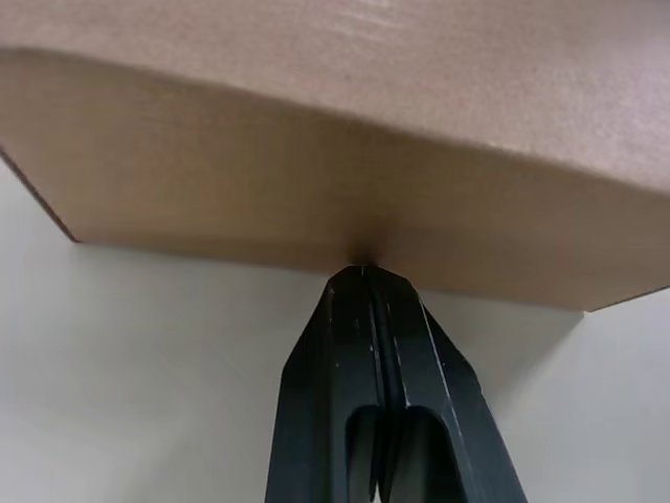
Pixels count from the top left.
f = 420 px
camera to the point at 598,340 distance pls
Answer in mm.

Approximately 119 millimetres.

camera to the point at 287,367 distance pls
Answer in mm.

Approximately 65 millimetres.

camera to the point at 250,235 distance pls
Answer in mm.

Approximately 83 millimetres.

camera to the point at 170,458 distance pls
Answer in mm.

Approximately 85 millimetres.

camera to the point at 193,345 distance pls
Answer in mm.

Approximately 91 millimetres.

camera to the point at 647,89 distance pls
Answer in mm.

Approximately 67 millimetres.

